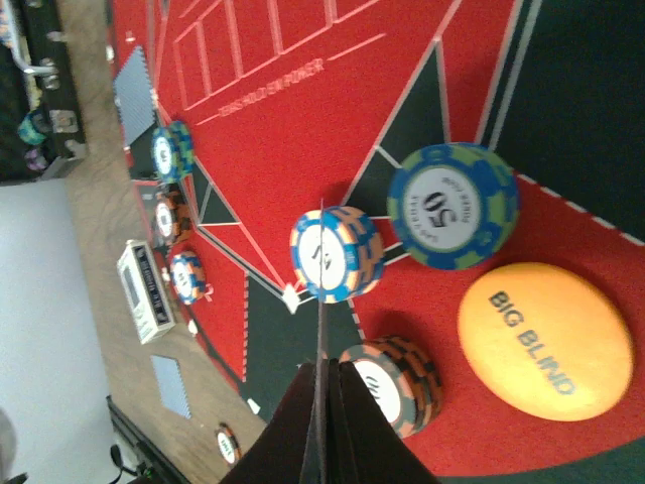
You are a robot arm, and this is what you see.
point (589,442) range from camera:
4.6 in
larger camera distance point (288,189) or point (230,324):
point (230,324)
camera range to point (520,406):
4.9 in
